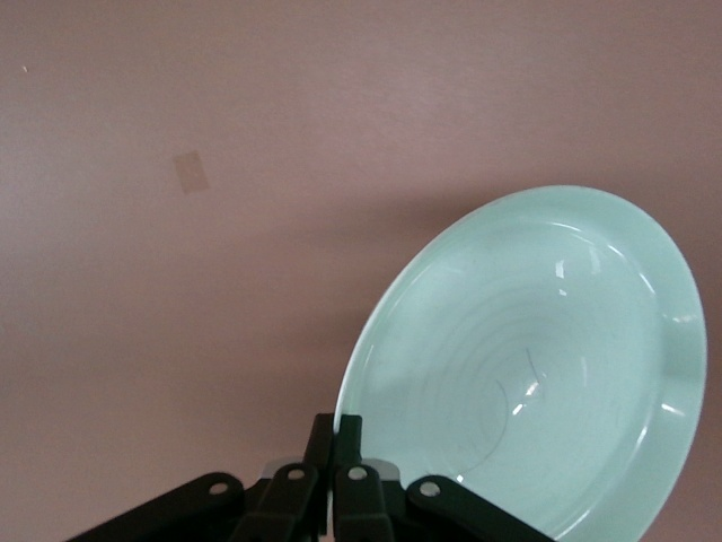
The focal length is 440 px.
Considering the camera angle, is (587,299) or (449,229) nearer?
(449,229)

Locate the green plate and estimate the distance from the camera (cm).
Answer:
(530,361), 18.1 cm

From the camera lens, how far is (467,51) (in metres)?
0.282

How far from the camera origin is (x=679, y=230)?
29.1 centimetres

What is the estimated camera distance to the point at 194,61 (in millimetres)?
313

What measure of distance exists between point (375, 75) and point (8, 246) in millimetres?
354

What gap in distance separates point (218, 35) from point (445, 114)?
0.554 feet

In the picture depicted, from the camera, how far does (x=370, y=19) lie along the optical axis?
28.6 centimetres

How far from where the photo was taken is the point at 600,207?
160 mm

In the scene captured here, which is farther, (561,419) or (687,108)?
(687,108)

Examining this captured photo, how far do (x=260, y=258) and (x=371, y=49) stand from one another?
6.78 inches

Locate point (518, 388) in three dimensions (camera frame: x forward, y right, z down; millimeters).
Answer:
(183, 65, 47)

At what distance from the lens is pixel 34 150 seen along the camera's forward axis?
35.5 centimetres

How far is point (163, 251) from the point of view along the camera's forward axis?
14.19 inches

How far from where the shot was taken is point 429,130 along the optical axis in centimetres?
29.9

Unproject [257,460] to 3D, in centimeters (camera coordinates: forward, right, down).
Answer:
(40.4, -9.9, 17.1)

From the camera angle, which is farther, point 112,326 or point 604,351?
point 112,326

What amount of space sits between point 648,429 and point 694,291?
6.8 centimetres
